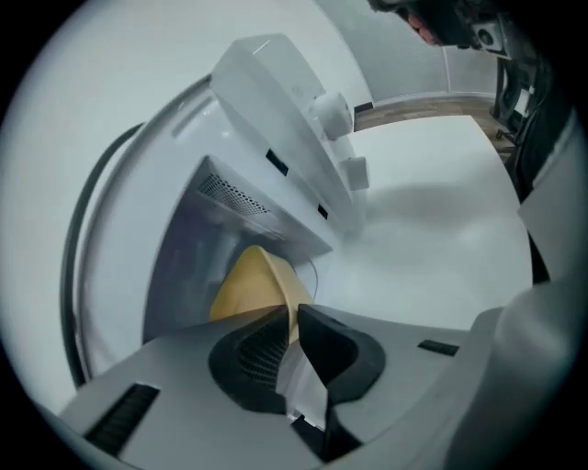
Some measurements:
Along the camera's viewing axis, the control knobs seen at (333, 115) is 9.4 cm out.
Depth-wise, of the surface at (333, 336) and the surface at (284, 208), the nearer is the surface at (333, 336).
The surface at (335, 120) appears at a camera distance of 9.7 cm.
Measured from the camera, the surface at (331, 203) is 16.0 cm away.
